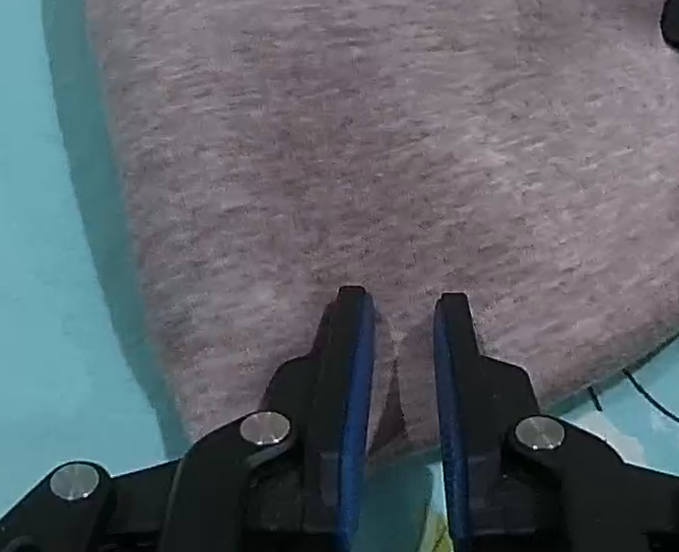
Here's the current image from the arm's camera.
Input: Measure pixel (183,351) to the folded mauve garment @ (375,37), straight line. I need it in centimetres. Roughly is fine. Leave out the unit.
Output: 7
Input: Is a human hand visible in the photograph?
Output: No, there is no human hand visible in the photograph.
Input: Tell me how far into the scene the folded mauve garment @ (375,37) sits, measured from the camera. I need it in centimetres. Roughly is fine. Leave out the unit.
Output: 12
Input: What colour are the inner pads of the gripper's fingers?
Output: Dark blue
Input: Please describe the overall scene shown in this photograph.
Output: A large piece of heathered, greyish-mauve fabric lies on a light blue-green surface that bears some printed markings. The two fingers of a gripper extend from the bottom of the view over the lower edge of the fabric, with a gap between them.
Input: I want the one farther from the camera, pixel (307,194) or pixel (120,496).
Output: pixel (307,194)
